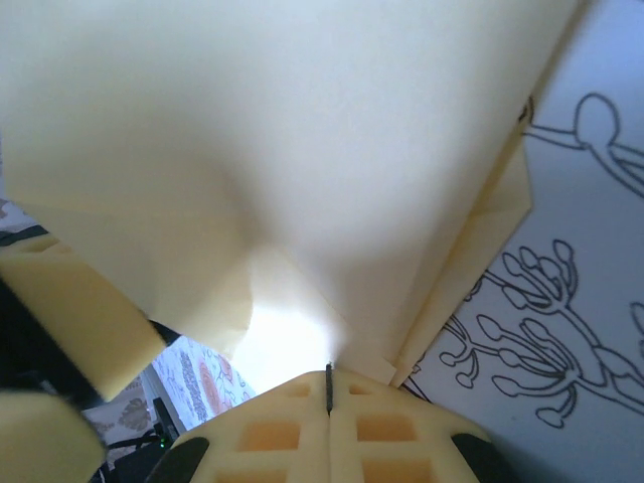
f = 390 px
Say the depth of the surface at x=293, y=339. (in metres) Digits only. 0.097
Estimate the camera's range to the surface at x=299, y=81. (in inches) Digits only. 2.4
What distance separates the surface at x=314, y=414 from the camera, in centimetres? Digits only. 7.0
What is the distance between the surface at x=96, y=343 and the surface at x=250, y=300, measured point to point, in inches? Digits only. 1.9
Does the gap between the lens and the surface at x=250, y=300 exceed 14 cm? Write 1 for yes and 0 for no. 0
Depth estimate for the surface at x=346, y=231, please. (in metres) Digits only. 0.070
